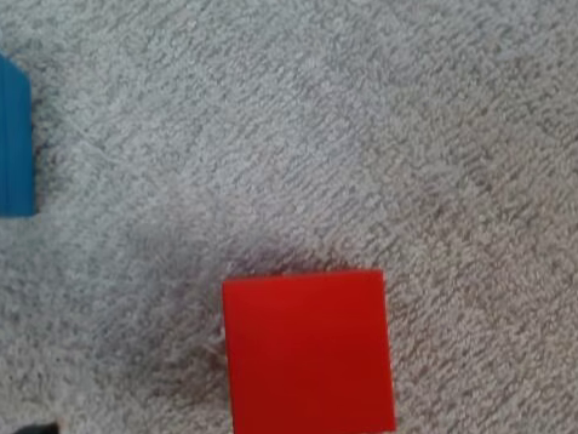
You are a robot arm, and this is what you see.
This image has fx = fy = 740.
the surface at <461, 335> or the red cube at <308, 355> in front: The red cube at <308, 355>
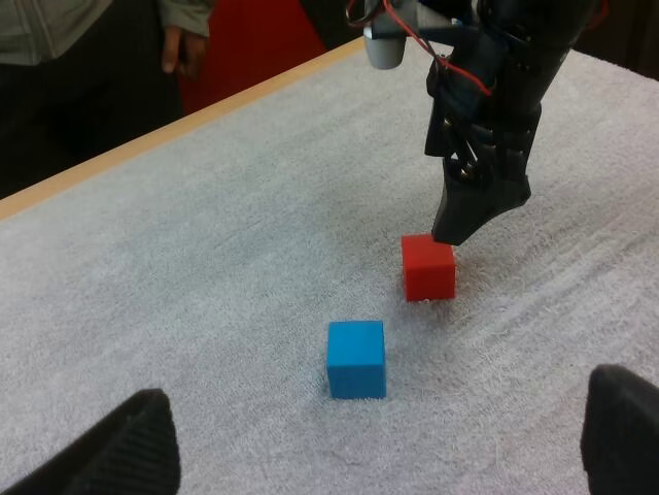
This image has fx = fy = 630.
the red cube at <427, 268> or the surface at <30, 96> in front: The red cube at <427, 268>
